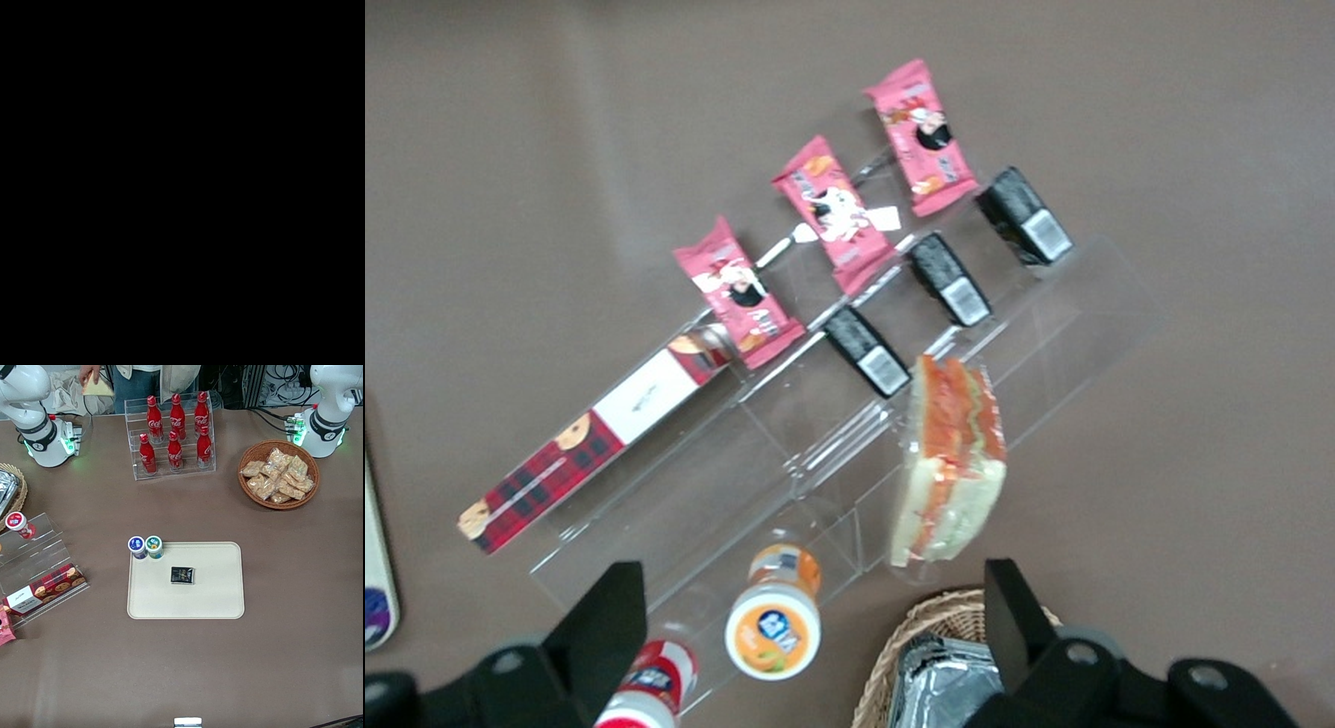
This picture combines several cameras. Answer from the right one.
1. Relative to the gripper's current aim, how far over and up or down is the orange-lidded bottle at (775, 631), in cm?
3.9 centimetres left, 12.6 centimetres down.
2. Along the gripper's axis, how far is the sandwich at (953, 463) ahead of the jaws, in cm?
16.2 centimetres.
3. Give the lateral move that would center the gripper on the sandwich at (953, 463). Answer in cm.
6.2 centimetres right.
4. After going 35 centimetres forward, am I still short of the orange-lidded bottle at (775, 631)? (Y/N)
N.
